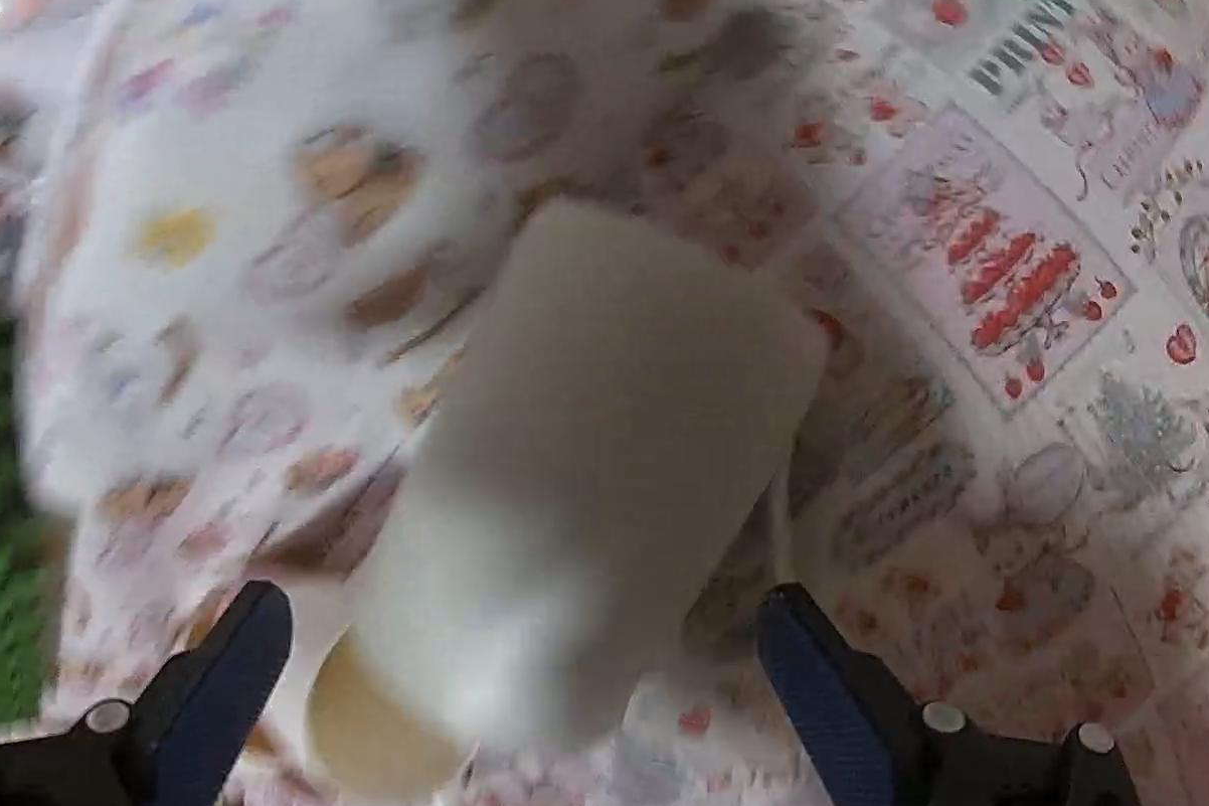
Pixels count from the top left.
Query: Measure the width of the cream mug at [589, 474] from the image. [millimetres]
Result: approximately 71 mm
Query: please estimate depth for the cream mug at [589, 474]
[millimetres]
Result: approximately 117 mm
